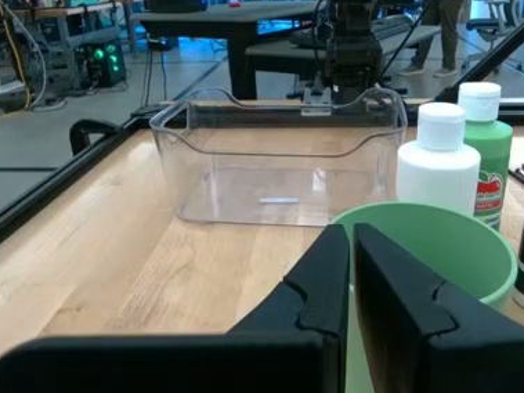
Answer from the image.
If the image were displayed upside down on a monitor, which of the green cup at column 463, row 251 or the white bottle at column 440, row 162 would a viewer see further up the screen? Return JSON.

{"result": "the green cup"}

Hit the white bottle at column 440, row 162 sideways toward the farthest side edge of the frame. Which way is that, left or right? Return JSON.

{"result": "left"}

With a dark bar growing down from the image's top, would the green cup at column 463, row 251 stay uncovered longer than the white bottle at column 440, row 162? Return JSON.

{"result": "yes"}

